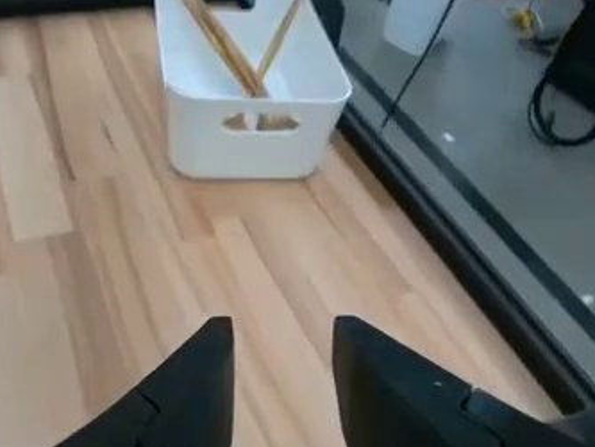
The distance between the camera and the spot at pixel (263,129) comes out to 441 millimeters.
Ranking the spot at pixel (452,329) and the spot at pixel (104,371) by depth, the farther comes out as the spot at pixel (452,329).
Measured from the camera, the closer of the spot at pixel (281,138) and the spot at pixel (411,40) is the spot at pixel (281,138).
